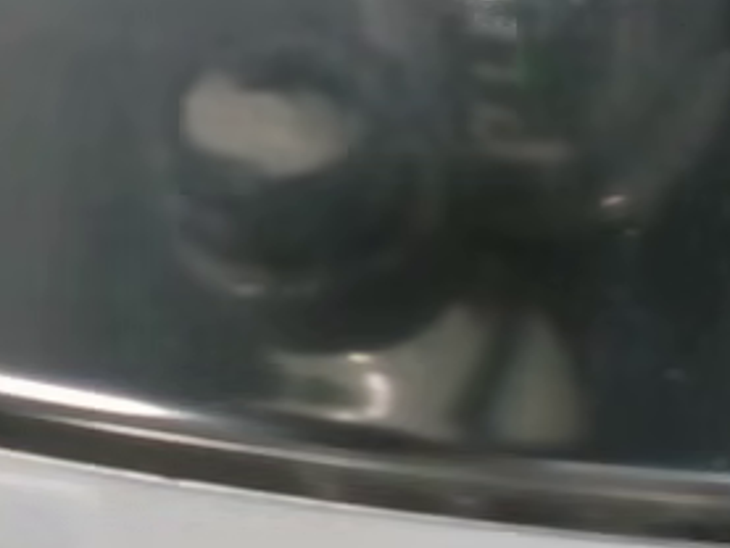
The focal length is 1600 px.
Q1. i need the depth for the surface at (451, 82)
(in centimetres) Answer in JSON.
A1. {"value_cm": 15.4}

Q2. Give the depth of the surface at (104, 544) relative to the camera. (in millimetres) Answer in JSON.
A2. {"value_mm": 160}

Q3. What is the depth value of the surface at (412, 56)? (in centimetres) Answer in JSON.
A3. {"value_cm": 15.5}

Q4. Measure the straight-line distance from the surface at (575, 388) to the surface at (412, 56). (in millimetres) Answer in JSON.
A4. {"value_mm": 36}

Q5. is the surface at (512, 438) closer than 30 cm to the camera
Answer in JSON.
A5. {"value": true}

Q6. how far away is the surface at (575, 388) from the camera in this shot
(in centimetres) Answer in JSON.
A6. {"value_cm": 14.5}

